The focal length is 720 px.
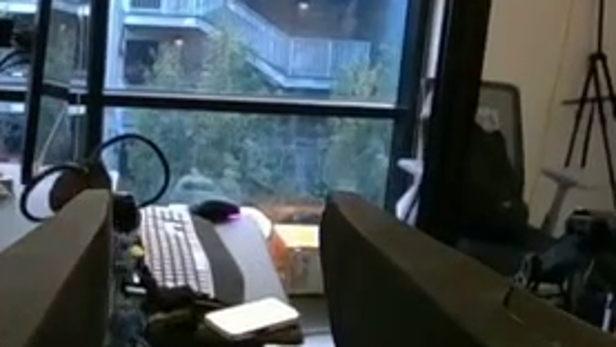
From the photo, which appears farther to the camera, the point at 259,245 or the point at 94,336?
the point at 259,245

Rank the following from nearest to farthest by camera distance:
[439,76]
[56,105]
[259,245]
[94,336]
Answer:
1. [94,336]
2. [439,76]
3. [56,105]
4. [259,245]

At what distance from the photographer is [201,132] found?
12.229ft

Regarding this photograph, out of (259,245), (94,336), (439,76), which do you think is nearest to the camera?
(94,336)

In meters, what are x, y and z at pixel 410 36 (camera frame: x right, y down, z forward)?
(0.528, -0.736, 3.982)

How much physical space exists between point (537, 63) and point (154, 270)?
115.66 inches

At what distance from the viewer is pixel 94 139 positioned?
3550mm

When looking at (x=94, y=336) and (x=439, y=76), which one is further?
(x=439, y=76)

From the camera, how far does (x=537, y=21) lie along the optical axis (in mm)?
3655

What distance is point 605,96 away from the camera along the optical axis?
3.795m

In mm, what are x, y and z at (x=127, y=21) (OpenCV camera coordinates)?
(-894, -756, 3458)

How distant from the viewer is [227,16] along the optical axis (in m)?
3.636

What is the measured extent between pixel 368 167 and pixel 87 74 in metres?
1.609

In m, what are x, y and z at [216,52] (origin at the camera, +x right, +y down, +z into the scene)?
(-0.470, -0.621, 3.659)

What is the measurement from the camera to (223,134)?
3.774 meters

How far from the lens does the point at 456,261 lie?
0.084 metres

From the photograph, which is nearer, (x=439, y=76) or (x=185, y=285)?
(x=439, y=76)

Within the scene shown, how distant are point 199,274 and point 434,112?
0.617 metres

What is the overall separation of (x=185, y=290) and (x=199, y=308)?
1.36 inches

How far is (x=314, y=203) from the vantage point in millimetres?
4045

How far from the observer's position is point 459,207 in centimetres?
78.2

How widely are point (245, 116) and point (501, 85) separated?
4.045ft

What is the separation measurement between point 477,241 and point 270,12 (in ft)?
5.053
